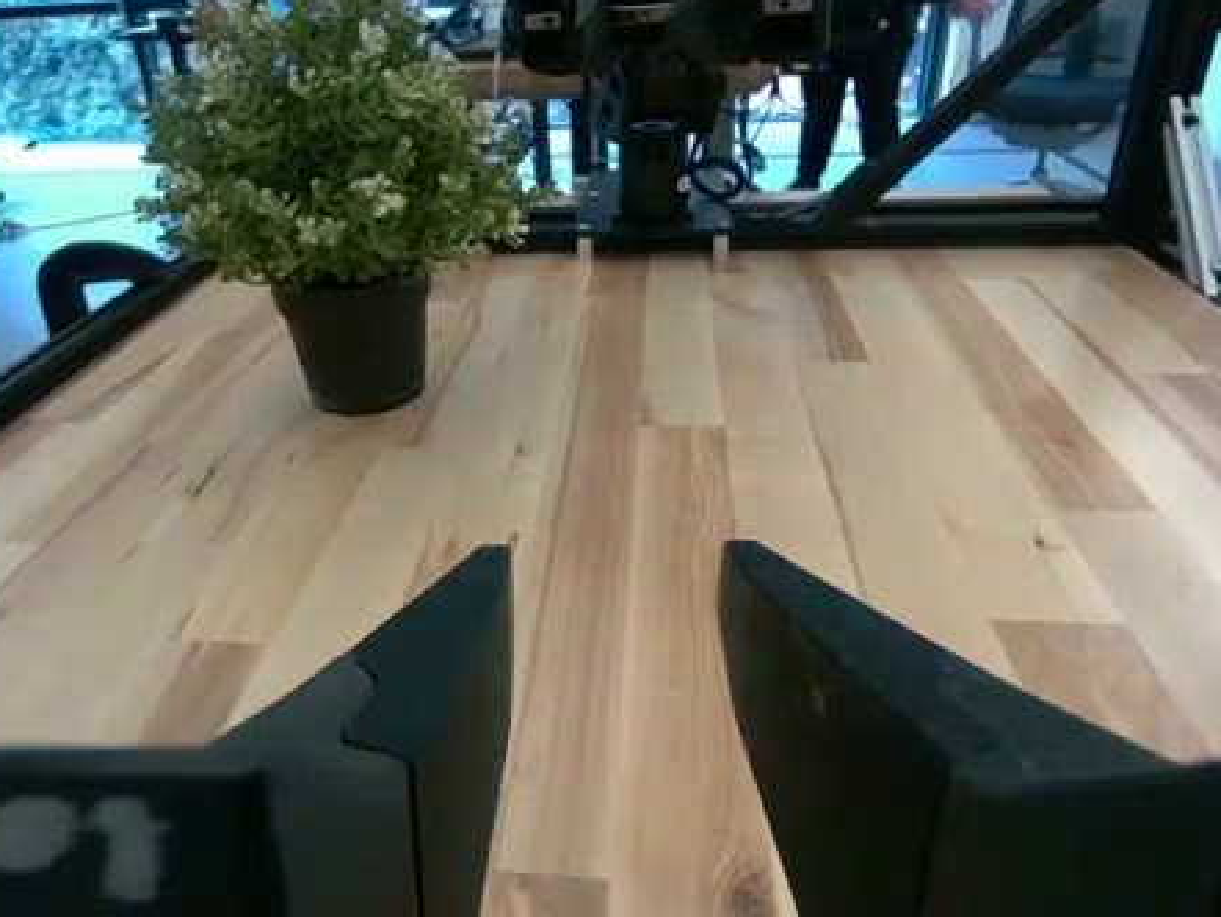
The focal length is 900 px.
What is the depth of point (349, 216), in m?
0.39
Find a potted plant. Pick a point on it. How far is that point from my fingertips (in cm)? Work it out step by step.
Where the fingertips would meet: at (625, 585), depth ~ 11.0 cm
Potted plant: at (330, 153), depth ~ 39.3 cm
Forward = object depth - fingertip depth = 39.3 - 11.0 = 28.3 cm
Right of the fingertips ~ -10.4 cm
Down from the fingertips ~ -14.1 cm
Straight-line distance = sqrt(forward**2 + right**2 + down**2) = sqrt(28.3**2 + (-10.4)**2 + (-14.1)**2) = 33.3 cm
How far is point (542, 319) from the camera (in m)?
0.61
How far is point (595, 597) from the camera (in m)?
0.35
